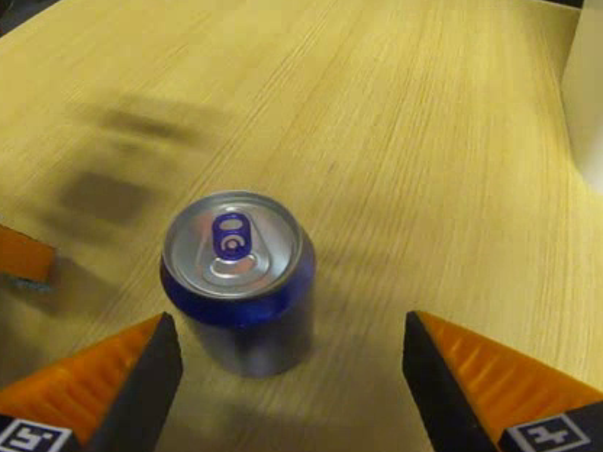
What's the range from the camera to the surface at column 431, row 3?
That's 507 mm.
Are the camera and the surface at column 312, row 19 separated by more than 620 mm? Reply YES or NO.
NO.
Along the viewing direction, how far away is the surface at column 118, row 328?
I'd estimate 271 mm.
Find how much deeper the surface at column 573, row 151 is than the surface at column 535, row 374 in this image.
Around 229 mm, I think.
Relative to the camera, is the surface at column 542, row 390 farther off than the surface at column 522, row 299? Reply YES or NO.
NO.
